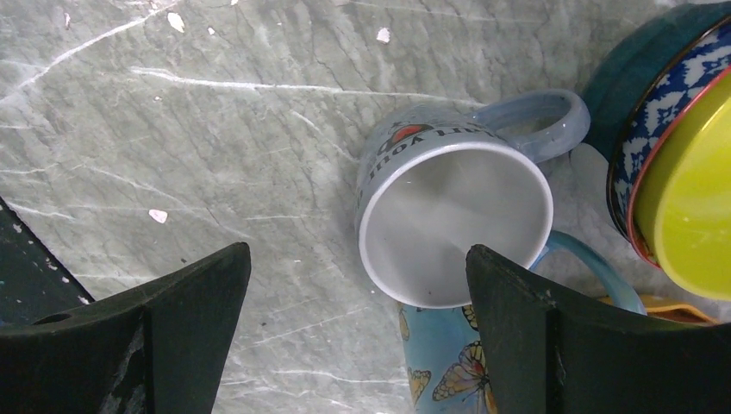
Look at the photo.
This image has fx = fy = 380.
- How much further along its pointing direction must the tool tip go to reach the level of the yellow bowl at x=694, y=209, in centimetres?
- 3.0 centimetres
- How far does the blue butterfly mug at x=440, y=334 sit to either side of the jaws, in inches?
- right by 1.6 inches
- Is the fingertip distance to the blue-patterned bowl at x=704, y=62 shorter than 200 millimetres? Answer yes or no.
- yes
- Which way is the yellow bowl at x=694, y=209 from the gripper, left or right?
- right
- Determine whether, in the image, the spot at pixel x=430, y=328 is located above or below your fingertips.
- below
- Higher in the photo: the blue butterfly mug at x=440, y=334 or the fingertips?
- the fingertips
